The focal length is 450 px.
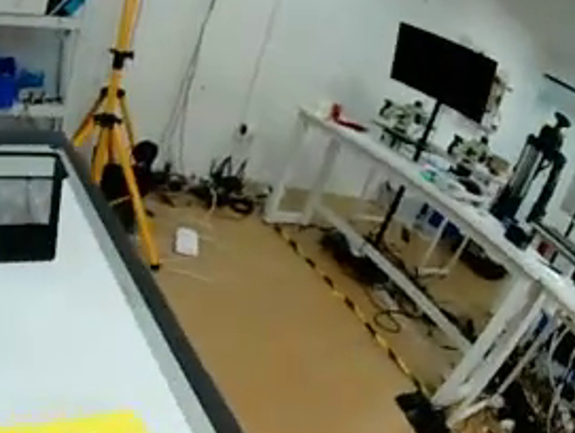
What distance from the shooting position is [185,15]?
244.3 cm

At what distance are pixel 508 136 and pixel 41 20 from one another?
5.10 meters

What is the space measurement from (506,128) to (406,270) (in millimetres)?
3151

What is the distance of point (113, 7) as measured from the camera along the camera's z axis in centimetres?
216.1

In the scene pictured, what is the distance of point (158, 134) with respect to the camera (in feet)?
8.82

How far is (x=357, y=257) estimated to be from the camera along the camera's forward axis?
2768 millimetres

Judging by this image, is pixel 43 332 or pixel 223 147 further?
pixel 223 147

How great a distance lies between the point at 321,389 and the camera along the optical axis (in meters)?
1.59

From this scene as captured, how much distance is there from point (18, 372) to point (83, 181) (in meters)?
0.40

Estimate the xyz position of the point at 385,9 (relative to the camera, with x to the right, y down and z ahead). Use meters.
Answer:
(0.837, -1.649, 3.230)

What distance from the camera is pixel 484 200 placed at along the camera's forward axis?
71.98 inches

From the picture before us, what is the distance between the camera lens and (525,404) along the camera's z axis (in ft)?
6.64

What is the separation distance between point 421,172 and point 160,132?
1.57m

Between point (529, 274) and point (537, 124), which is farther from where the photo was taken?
point (537, 124)

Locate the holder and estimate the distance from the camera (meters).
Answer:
(26, 206), 0.374 meters

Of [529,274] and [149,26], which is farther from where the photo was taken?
[149,26]

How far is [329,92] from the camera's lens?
331.0 cm

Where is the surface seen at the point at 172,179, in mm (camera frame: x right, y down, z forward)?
(-705, -245, 2753)
